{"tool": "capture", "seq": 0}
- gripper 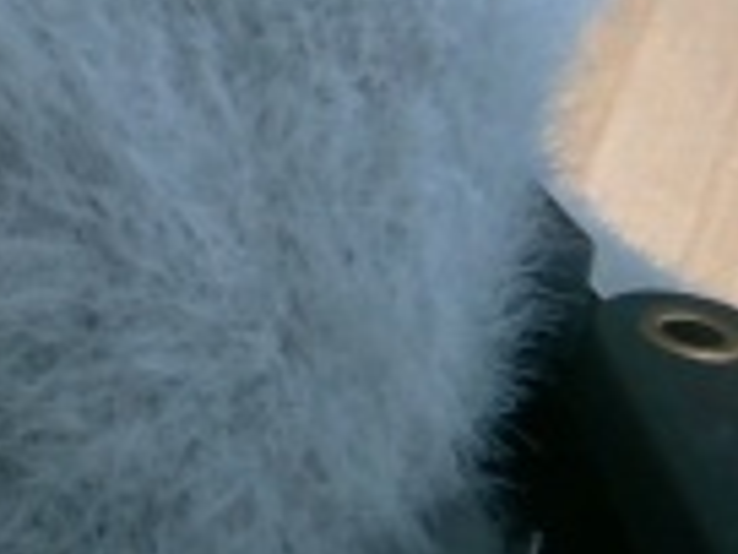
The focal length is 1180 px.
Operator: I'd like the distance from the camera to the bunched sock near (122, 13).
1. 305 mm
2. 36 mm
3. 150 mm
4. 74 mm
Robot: 4
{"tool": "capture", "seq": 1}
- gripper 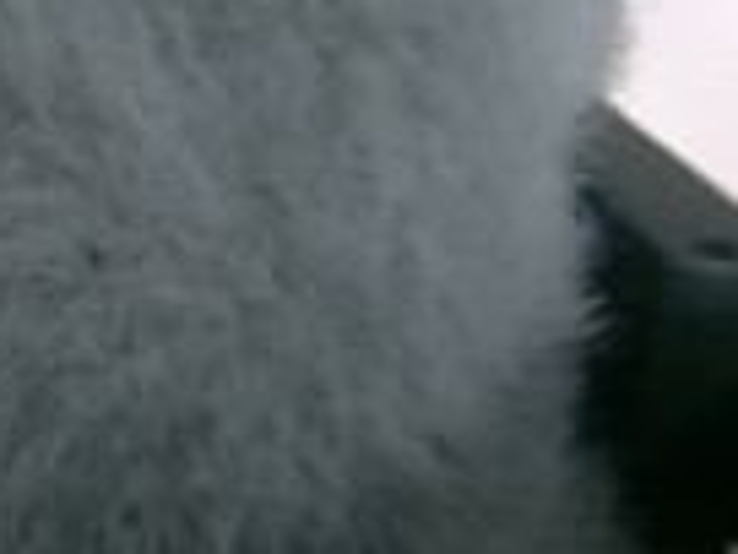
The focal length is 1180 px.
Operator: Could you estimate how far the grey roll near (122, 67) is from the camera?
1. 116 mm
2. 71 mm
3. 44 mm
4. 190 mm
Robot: 2
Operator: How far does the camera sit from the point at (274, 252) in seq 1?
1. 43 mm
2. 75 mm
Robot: 2
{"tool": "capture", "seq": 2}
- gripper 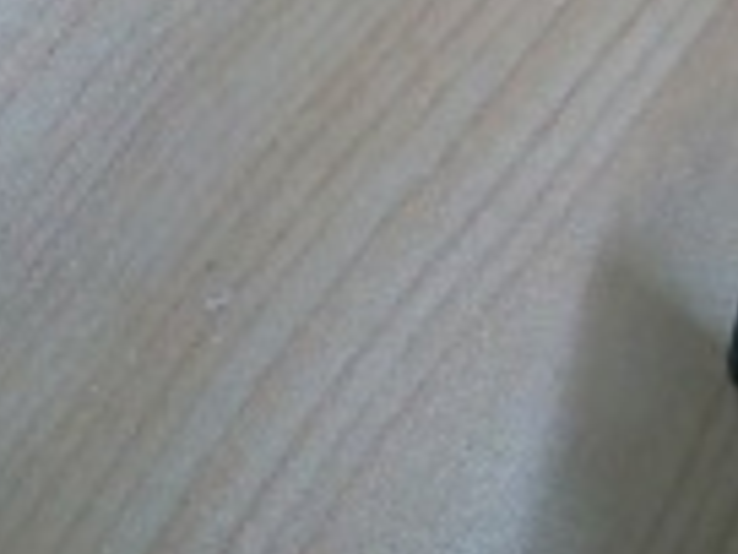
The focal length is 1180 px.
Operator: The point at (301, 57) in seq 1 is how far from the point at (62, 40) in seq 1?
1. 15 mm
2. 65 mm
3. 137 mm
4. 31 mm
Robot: 1
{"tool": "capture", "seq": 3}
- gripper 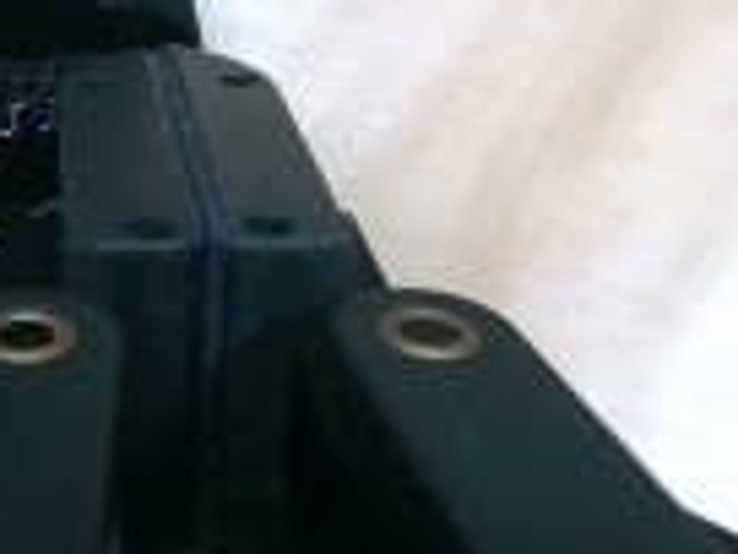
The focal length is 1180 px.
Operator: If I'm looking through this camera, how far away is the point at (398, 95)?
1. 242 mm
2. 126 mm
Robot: 2
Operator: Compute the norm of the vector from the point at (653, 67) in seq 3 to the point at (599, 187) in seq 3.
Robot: 16 mm
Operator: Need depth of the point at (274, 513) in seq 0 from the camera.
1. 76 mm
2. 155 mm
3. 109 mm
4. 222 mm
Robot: 1
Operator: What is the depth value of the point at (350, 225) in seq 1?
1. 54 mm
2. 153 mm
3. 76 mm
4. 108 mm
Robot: 3
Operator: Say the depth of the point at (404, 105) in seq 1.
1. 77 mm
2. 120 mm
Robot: 1
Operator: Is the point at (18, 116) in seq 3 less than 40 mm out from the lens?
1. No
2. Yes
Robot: 1
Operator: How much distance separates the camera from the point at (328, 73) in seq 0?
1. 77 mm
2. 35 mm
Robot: 1
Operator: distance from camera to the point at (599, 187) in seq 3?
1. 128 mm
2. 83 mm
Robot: 1
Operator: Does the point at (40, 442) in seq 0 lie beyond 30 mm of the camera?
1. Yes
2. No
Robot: 1
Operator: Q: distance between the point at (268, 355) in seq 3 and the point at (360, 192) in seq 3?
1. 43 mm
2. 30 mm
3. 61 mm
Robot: 1
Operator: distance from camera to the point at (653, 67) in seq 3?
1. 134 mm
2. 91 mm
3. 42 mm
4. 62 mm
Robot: 1
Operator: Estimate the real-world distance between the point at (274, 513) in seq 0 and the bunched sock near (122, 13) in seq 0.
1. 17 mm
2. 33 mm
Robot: 2
